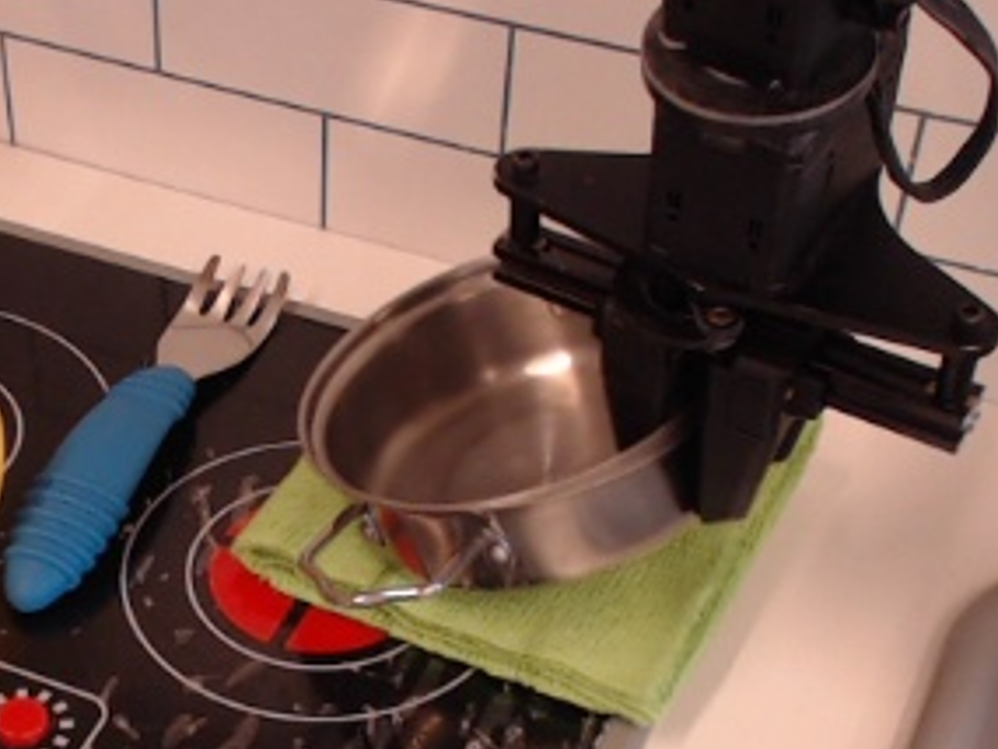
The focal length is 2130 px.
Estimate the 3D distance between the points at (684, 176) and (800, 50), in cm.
3.9
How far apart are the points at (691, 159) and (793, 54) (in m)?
0.033
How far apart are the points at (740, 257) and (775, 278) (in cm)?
0.7
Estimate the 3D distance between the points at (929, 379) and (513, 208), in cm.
8.8
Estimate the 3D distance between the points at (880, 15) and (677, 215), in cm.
5.7
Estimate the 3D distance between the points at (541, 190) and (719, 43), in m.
0.063
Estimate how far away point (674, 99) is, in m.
0.363
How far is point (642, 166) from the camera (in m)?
0.419
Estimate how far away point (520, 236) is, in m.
0.433
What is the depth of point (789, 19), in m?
0.347
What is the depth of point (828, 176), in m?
0.387
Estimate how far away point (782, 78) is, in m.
0.356
